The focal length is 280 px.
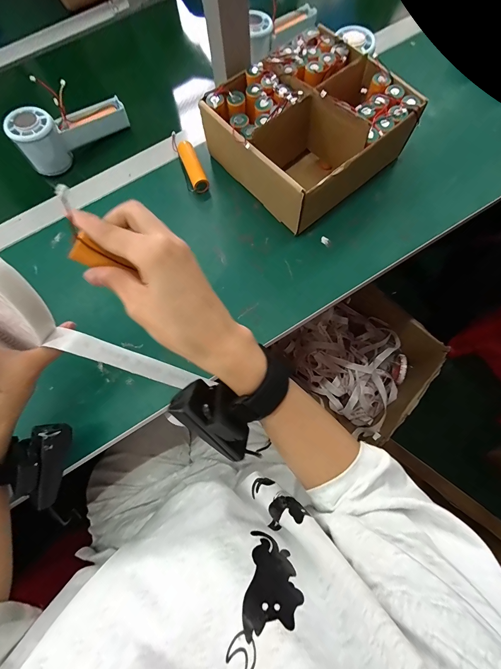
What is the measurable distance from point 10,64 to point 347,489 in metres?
0.81

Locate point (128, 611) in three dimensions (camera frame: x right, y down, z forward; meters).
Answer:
(-0.081, 0.183, 0.187)

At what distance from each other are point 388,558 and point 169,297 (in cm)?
20.8

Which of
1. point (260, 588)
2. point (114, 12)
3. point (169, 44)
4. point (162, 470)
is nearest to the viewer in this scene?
point (260, 588)

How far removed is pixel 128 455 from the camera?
1.461 feet

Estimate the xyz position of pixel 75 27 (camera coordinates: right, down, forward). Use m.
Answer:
(-0.308, -0.538, 0.496)

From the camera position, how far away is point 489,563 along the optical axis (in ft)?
0.64

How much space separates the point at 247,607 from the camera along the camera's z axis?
6.38 inches

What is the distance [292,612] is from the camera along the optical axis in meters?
0.16

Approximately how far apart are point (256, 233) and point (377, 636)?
363 mm

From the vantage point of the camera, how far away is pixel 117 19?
0.51m

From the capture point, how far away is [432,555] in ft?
0.58

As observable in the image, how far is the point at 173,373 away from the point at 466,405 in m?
1.05

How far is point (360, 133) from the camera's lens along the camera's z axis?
0.991 feet

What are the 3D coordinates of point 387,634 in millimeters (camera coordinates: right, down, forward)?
(66, 145, 136)

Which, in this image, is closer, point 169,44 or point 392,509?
point 392,509

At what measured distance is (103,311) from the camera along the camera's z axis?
0.48 m

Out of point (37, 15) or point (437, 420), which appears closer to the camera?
point (37, 15)

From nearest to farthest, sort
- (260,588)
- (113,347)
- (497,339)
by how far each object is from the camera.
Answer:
(260,588) → (113,347) → (497,339)

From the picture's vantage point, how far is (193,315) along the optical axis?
0.17 m

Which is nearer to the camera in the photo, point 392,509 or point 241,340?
point 241,340

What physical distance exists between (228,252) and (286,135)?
0.15 meters

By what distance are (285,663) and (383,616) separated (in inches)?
2.10
